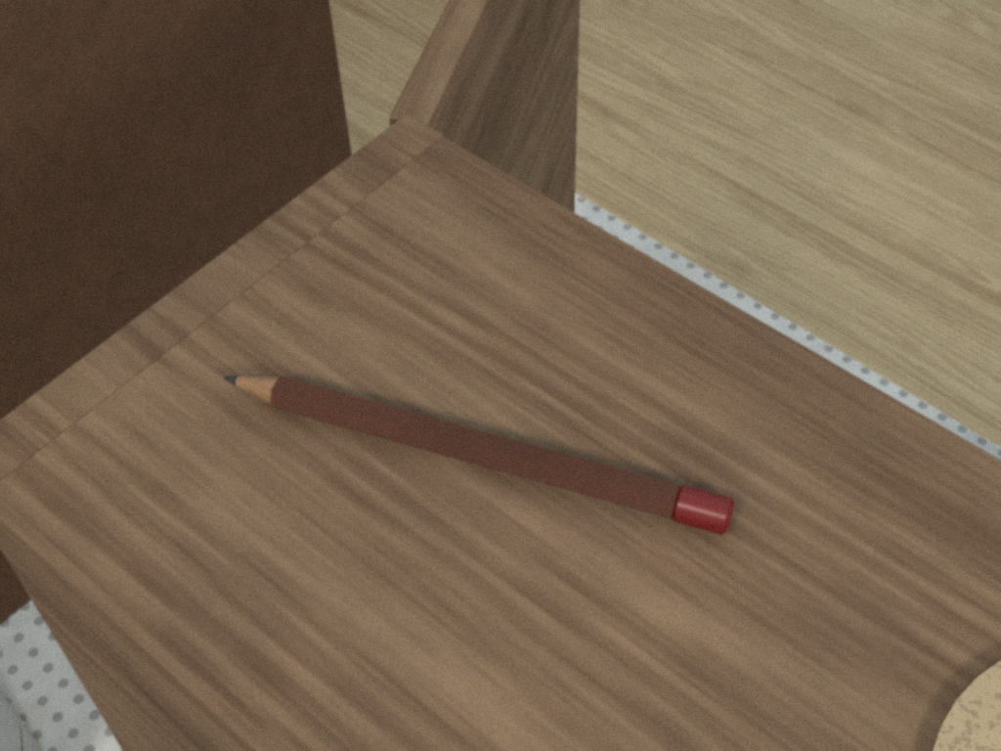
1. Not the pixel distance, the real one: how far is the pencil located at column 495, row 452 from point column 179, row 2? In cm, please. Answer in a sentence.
The distance separating the pencil located at column 495, row 452 and point column 179, row 2 is roughly 59.5 centimetres.
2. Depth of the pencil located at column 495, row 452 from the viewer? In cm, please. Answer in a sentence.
The estimated depth of the pencil located at column 495, row 452 from the camera is 36.6 centimetres.
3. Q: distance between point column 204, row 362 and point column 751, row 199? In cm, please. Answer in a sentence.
The Euclidean distance from point column 204, row 362 to point column 751, row 199 measures 147.5 centimetres.
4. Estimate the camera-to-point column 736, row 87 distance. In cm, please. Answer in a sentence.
Point column 736, row 87 has a depth from the camera of 193.6 centimetres.
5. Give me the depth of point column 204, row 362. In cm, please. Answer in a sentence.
In camera coordinates, point column 204, row 362 has a depth of 40.0 centimetres.
